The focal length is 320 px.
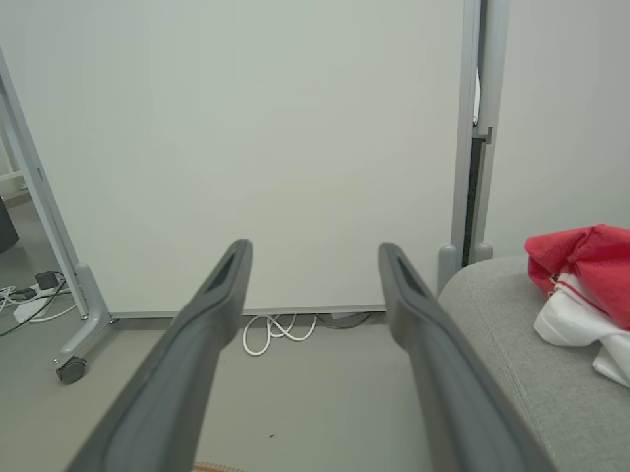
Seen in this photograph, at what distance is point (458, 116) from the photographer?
0.632 meters

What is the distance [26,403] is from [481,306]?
1017 mm

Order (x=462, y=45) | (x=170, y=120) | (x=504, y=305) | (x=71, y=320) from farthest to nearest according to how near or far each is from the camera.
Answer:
(x=71, y=320)
(x=170, y=120)
(x=462, y=45)
(x=504, y=305)

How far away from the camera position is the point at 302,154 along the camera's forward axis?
0.693 m

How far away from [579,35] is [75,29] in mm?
970

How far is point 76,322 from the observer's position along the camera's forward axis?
3.400ft

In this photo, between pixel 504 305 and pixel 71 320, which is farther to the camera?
pixel 71 320

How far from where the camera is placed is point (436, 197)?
27.73 inches

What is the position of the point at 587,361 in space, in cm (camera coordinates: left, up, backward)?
(-23.8, -11.0, -27.1)

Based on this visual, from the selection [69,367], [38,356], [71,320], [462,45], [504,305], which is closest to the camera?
[504,305]

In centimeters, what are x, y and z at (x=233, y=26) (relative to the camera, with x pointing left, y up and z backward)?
(15.7, 40.1, -60.5)

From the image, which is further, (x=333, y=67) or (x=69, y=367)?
(x=69, y=367)

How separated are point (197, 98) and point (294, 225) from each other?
0.341 meters

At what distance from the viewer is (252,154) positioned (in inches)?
27.70

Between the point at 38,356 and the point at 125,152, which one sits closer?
the point at 125,152

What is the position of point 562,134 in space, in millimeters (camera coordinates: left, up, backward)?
(-494, 204, -622)

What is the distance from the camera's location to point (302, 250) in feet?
2.585

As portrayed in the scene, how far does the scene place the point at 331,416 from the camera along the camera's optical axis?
25.39 inches

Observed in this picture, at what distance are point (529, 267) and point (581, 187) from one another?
18.83 inches

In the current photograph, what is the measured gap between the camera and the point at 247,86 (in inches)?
25.50

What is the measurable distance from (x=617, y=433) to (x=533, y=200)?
57.8 cm

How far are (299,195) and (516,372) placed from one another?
1.763 ft

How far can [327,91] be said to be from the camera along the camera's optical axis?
0.638 meters
